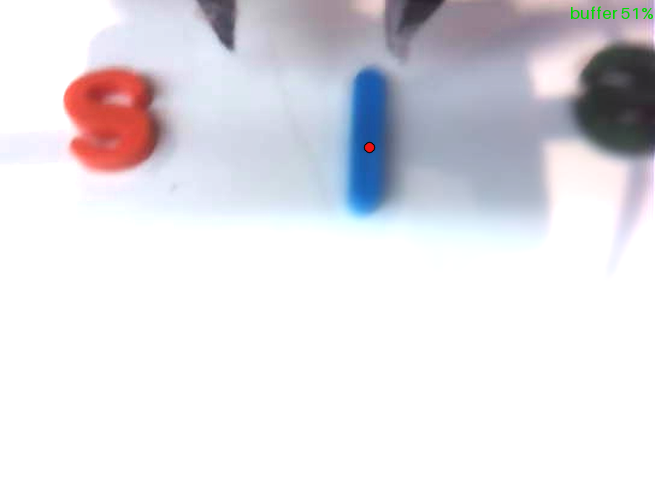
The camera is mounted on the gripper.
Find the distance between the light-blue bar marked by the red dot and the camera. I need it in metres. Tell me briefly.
I'd estimate 0.119m.

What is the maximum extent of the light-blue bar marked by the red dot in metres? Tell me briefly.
I'd put the light-blue bar marked by the red dot at 0.034m.

